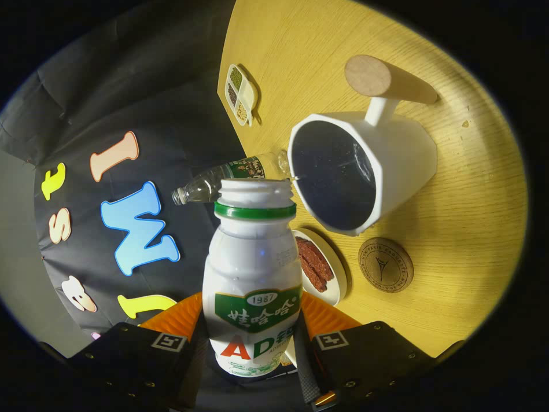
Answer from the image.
closest to lens, the small white plate at (335, 267) or the round brown coaster at (385, 264) ... the round brown coaster
deeper object, the white cup at (394, 154) vs pixel (282, 83) ... pixel (282, 83)
the white juice bottle at (252, 270) distance from lens ... 8.3 cm
camera depth of pixel (206, 188) ... 28.5 cm
distance camera to pixel (255, 221) ... 8.5 cm
pixel (238, 151) minus pixel (324, 328) depth ... 57.1 cm
pixel (255, 140) distance to camera ... 47.8 cm
